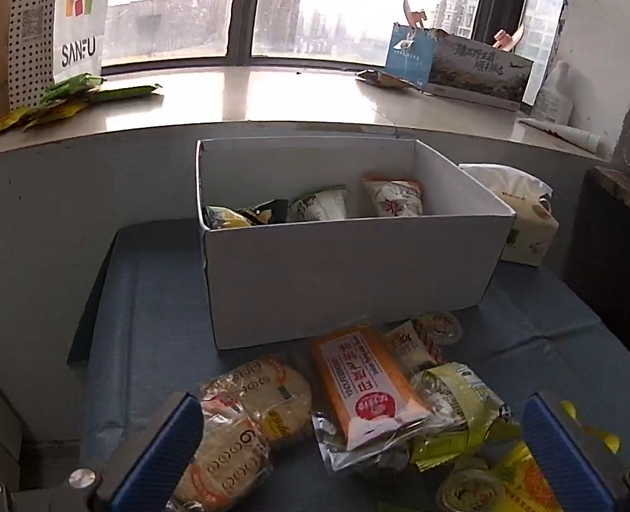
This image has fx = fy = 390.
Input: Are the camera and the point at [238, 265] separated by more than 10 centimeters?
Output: Yes.
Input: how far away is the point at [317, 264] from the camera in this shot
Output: Close to 30.4 centimeters.
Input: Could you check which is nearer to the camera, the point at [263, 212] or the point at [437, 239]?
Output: The nearer one is the point at [437, 239].
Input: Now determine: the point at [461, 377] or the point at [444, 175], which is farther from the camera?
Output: That's the point at [444, 175].
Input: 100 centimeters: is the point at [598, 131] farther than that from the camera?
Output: No.
